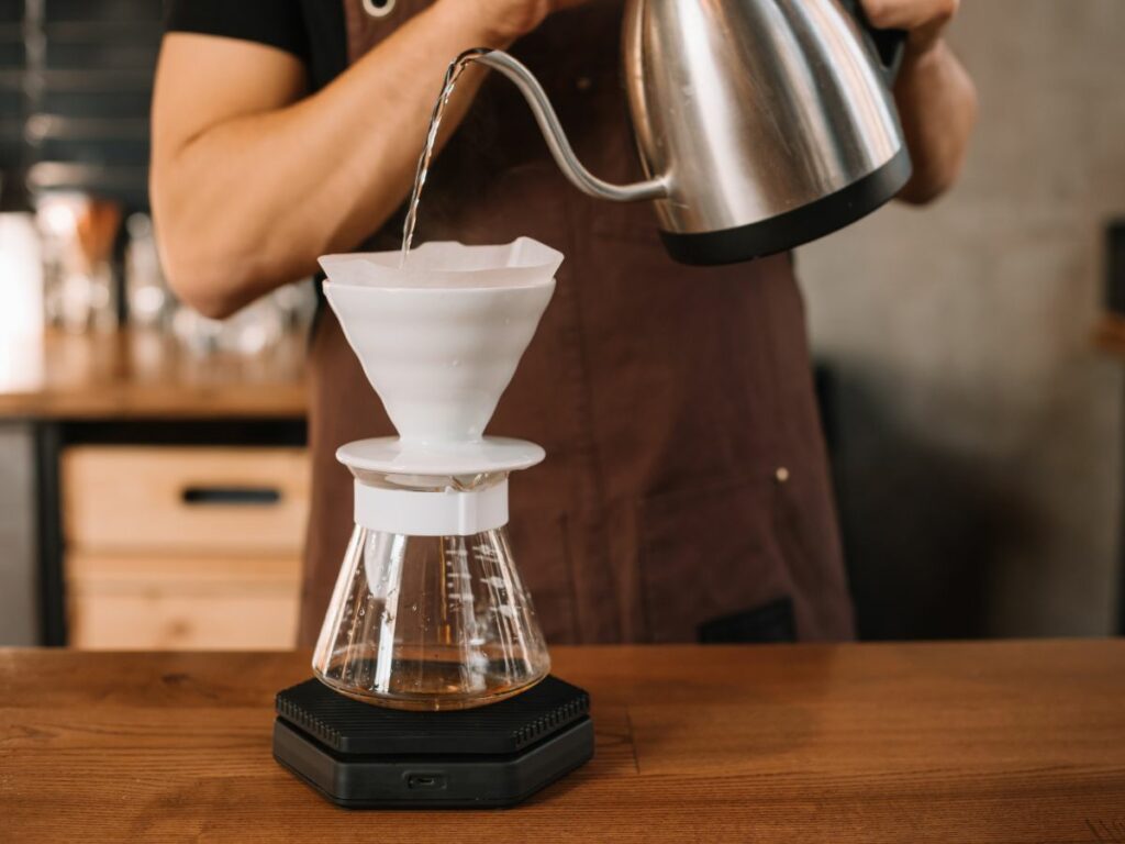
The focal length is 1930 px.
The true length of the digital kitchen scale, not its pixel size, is 0.158m.
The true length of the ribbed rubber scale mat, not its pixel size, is 0.154m.
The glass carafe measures 0.119m across.
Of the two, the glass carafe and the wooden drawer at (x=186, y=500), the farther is the wooden drawer.
